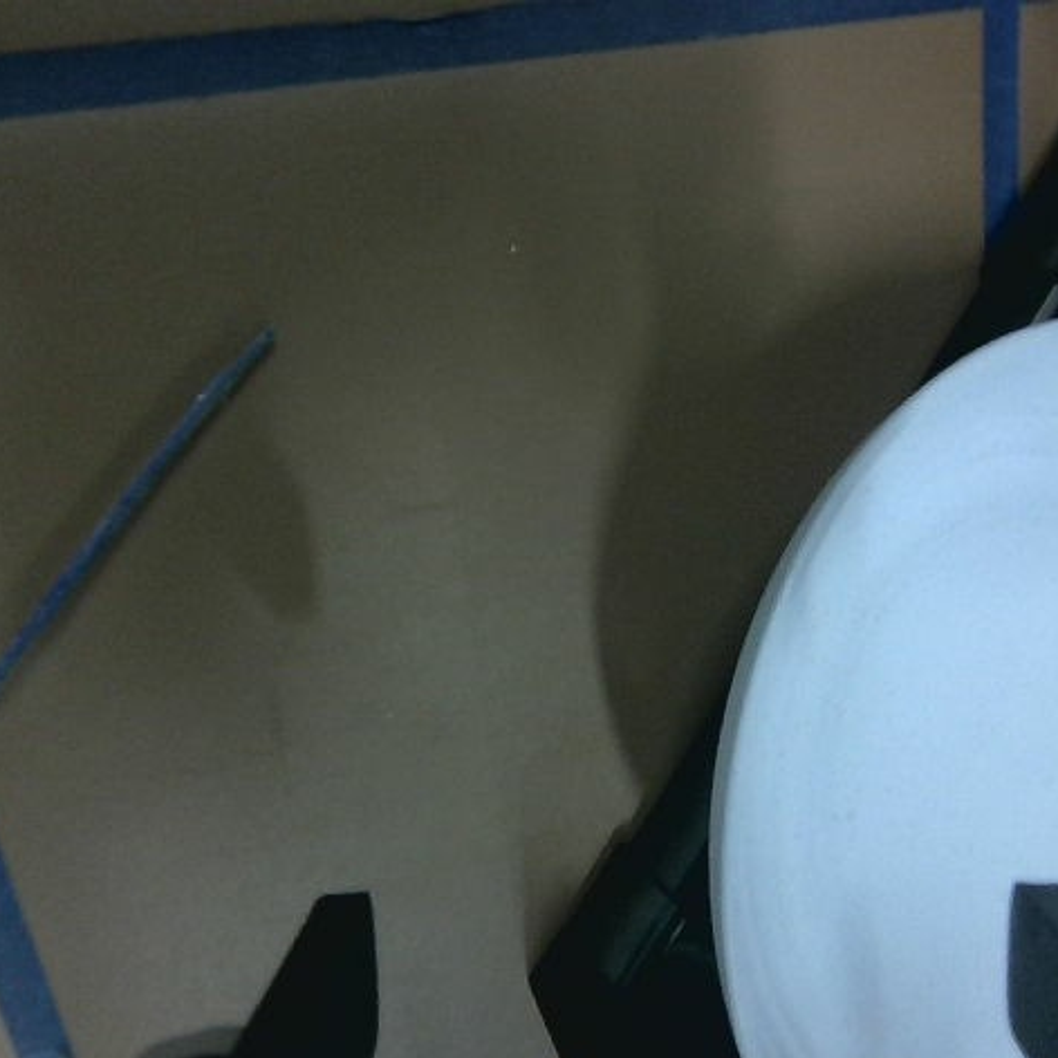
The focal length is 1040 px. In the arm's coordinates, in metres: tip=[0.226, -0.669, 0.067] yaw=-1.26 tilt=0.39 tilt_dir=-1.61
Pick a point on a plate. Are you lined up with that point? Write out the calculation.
Plate: at (1047, 718)
Going straight down, the gripper lands at: (538, 729)
Offset right in the image ≈ 0.116 m
Offset up in the image ≈ -0.006 m
Image right, in the arm's axes = (cos(yaw), sin(yaw)) = (cos(-1.26), sin(-1.26)) = (0.306, -0.952)
Image up, in the arm's axes = (-sin(yaw), cos(yaw)) = (0.952, 0.306)
Move = offset right × image right + offset up × image up = 0.116 × (0.306, -0.952) + (-0.006) × (0.952, 0.306) = (0.030, -0.112) m
Goal = tip + move = (0.226, -0.669) + (0.030, -0.112) = (0.256, -0.781) m
Length of the move = √(0.030² + (-0.112)²) = 0.116 m
Lined up (within 0.02 m)? 0.116 ≥ 0.02, so no
